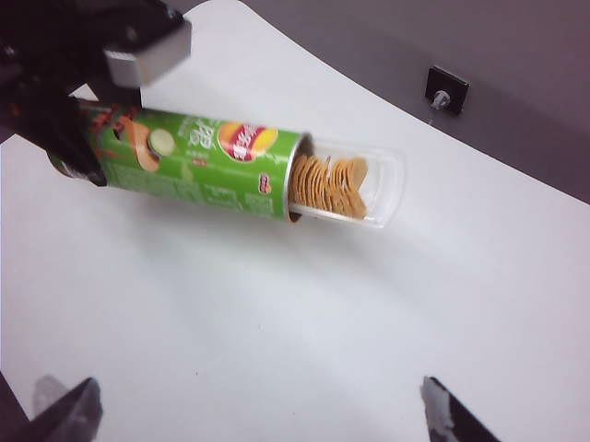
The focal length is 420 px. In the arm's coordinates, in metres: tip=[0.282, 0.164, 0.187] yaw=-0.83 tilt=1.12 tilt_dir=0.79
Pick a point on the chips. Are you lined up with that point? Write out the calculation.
Chips: at (327, 184)
Where the gripper would land if it went straight down: below the image
Error right in the image ≈ 0.012 m
Error up in the image ≈ 0.139 m
Image right, in the arm's axes = (cos(yaw), sin(yaw)) = (cos(-0.83), sin(-0.83)) = (0.675, -0.738)
Image up, in the arm's axes = (-sin(yaw), cos(yaw)) = (0.738, 0.675)
Move = error right * image right + error up * image up = 0.012 * (0.675, -0.738) + 0.139 * (0.738, 0.675) = (0.111, 0.085) m
Goal = tip + move = (0.282, 0.164) + (0.111, 0.085) = (0.393, 0.249) m
Distance to move = sqrt(0.111^2 + 0.085^2) = 0.140 m
Lined up (within 0.02 m)? 0.140 >= 0.02, so no
